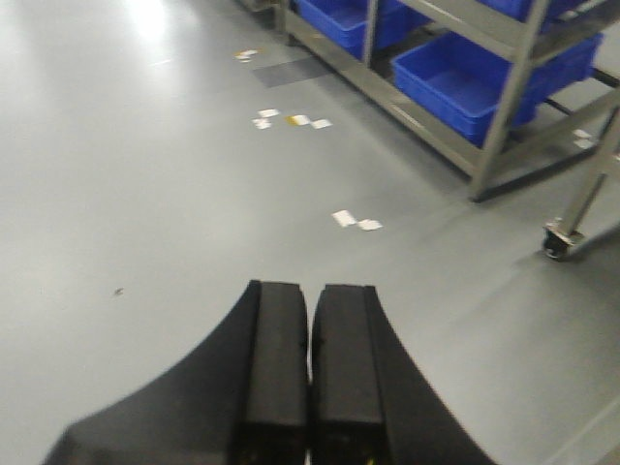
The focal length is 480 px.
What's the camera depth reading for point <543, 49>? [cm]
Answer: Approximately 132 centimetres
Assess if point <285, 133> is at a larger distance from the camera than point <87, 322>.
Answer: Yep
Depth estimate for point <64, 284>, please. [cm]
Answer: Approximately 127 centimetres
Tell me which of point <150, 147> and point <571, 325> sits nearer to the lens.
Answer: Point <571, 325>
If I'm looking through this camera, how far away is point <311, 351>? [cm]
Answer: Approximately 11 centimetres
